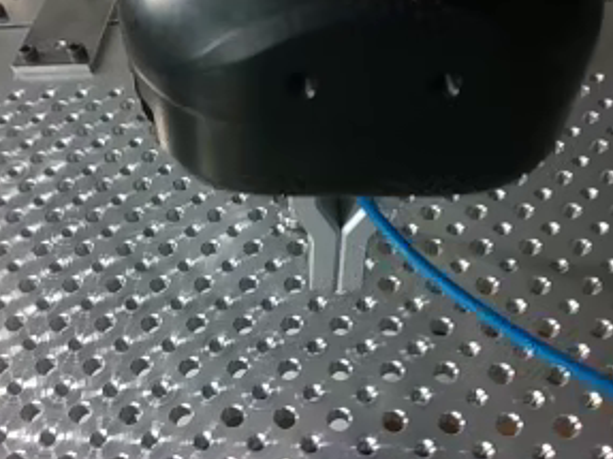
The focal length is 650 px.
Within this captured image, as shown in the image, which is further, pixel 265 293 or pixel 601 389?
pixel 265 293

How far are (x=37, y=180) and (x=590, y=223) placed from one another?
0.27 meters

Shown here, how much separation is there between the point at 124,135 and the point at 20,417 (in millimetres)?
157

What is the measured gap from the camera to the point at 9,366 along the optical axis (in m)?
0.27

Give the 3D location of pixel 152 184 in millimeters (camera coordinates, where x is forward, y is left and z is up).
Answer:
(323, 77, 22)

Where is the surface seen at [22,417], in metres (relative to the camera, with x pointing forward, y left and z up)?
(0.253, 0.112, -0.074)

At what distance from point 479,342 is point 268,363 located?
8.4cm

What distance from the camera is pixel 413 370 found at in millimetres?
251

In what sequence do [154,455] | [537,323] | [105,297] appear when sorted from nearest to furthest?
[154,455], [537,323], [105,297]

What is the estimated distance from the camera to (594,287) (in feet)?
0.89

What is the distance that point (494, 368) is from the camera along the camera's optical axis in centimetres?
25.1

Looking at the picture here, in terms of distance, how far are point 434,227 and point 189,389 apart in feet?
0.42

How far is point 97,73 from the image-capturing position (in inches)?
15.04

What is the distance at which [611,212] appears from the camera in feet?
0.96

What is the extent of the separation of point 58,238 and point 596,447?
24.4 centimetres

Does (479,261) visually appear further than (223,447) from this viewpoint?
Yes

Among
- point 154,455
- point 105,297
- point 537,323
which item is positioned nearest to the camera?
point 154,455

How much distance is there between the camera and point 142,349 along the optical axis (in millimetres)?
266

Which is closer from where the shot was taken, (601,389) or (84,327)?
(601,389)

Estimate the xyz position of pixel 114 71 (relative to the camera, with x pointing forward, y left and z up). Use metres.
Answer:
(0.382, 0.113, 0.093)

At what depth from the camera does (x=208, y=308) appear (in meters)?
0.28

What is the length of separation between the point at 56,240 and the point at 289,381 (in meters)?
0.14

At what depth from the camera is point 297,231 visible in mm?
297
